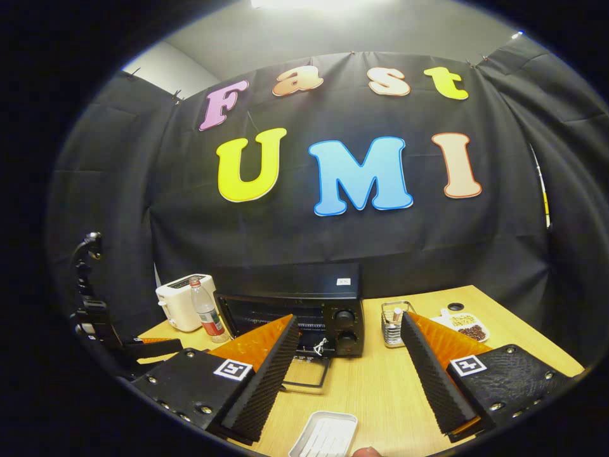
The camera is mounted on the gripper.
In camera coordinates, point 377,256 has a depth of 649 millimetres.
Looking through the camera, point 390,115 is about 609 millimetres away.
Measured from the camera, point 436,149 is 569 millimetres away.
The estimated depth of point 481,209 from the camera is 527 millimetres.
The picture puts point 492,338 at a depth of 239 millimetres.
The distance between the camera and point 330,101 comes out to 667 millimetres.
